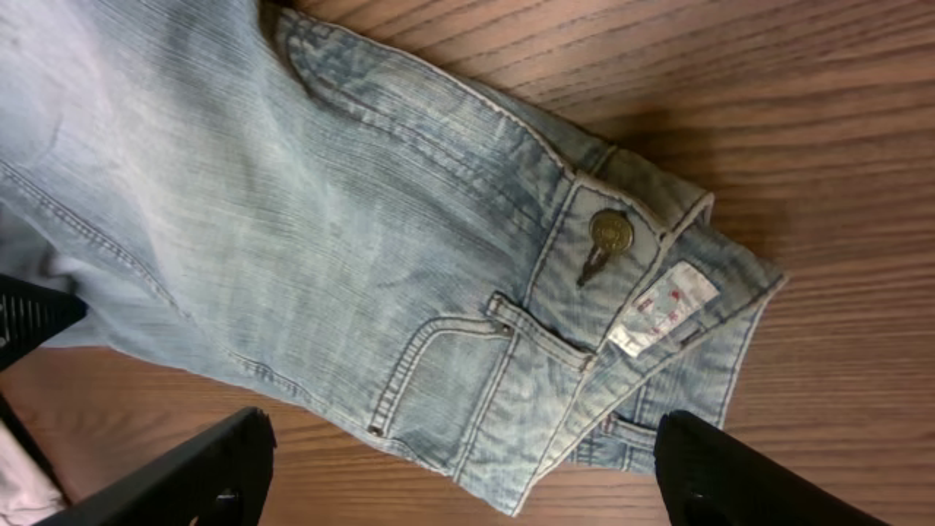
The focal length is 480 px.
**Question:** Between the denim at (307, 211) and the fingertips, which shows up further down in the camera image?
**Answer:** the fingertips

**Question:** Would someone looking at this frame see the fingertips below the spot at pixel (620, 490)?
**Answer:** nope

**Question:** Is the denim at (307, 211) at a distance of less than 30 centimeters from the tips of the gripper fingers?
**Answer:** yep

